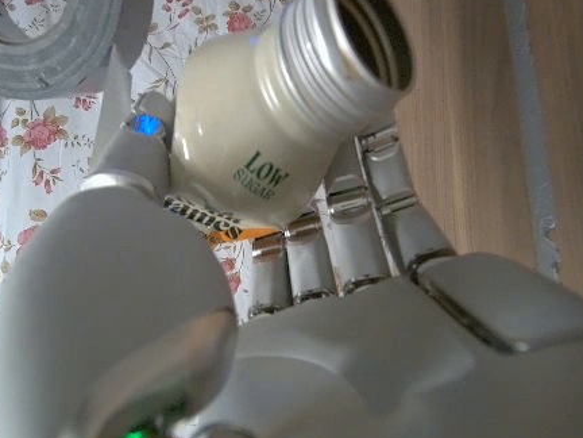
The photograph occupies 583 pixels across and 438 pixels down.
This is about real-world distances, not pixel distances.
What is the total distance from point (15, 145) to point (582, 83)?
0.714 m

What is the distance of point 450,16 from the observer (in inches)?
14.30

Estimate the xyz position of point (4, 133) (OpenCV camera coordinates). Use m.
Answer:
(-0.508, -0.141, 0.456)

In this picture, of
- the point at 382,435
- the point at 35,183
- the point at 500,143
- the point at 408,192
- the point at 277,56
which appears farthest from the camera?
the point at 35,183

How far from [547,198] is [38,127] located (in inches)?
27.12

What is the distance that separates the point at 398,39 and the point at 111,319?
9.5cm

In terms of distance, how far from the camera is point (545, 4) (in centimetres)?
26.1

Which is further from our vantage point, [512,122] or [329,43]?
[512,122]

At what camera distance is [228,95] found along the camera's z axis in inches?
3.32

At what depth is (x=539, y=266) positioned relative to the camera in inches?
11.29

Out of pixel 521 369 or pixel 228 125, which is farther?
pixel 228 125

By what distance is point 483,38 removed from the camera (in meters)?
0.321

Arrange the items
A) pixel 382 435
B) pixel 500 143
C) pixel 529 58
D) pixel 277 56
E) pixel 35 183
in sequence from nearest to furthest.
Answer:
pixel 382 435
pixel 277 56
pixel 529 58
pixel 500 143
pixel 35 183

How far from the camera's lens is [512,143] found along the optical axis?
0.301 m

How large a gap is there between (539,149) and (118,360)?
0.331 meters

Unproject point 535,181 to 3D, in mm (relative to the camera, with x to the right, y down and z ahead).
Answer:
(195, -28, 283)

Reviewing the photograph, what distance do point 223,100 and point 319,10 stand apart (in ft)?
0.104

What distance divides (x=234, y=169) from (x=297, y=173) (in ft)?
0.065

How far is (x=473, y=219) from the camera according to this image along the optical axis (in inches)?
14.00

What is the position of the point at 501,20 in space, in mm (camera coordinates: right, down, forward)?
(180, -160, 300)

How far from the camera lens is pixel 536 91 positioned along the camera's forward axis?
275 mm

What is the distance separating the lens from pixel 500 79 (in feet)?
1.007

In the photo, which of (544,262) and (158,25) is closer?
(544,262)
